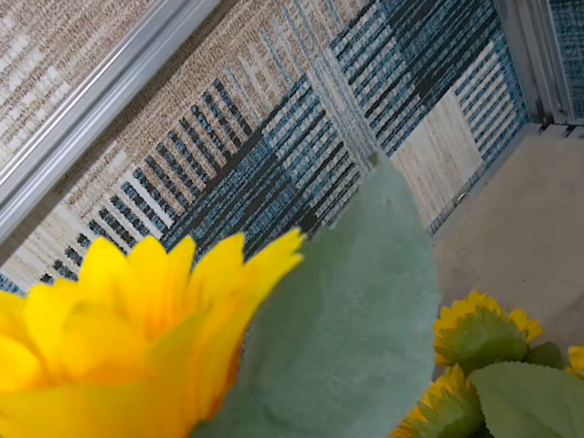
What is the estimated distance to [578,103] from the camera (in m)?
0.70

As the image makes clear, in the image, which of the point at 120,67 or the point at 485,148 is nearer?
the point at 120,67

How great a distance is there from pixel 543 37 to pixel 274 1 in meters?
0.35

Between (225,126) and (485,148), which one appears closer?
(225,126)

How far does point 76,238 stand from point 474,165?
49.8 cm

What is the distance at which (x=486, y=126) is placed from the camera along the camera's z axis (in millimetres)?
680

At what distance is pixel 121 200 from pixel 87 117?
76mm

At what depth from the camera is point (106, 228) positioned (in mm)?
418

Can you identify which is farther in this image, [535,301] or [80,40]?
[535,301]

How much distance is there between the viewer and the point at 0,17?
34.1cm

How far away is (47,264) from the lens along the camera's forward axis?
388 mm

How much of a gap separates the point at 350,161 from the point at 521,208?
19.2 cm

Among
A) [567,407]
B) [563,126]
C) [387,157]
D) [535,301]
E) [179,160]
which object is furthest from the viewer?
[563,126]

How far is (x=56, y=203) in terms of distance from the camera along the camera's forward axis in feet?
1.27

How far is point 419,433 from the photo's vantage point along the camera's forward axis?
423mm

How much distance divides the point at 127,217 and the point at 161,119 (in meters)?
0.09

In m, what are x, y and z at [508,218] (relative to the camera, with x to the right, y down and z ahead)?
(0.229, 0.005, 0.596)

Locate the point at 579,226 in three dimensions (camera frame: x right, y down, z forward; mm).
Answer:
(274, 13, 546)

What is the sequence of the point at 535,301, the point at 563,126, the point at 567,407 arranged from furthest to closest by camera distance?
1. the point at 563,126
2. the point at 535,301
3. the point at 567,407

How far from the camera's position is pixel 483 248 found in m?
0.58

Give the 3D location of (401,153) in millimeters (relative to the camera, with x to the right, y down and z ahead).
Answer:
(118, -65, 613)

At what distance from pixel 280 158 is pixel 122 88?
7.21 inches

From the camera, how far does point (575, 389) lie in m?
0.38
